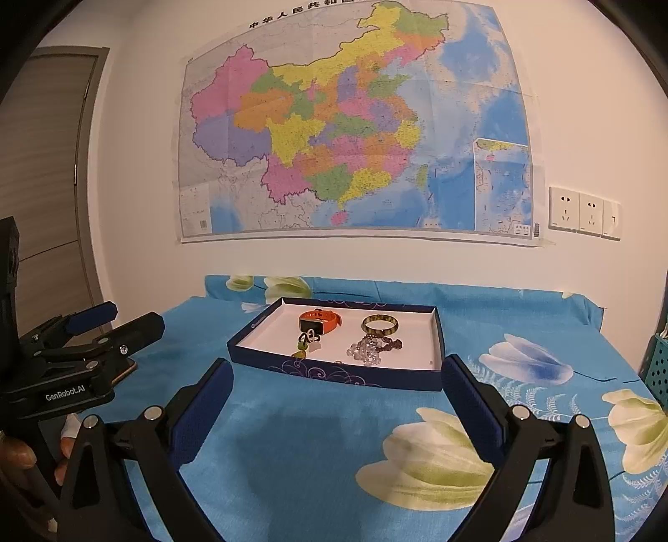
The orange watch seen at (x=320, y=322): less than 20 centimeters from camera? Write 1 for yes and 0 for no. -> 0
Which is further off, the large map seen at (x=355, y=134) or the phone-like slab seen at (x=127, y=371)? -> large map
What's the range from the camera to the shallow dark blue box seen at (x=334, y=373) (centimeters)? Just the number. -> 30
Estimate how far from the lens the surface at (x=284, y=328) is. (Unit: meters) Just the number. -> 0.44
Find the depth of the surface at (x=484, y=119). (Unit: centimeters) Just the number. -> 36
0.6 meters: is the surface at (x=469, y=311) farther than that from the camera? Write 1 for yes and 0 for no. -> 0
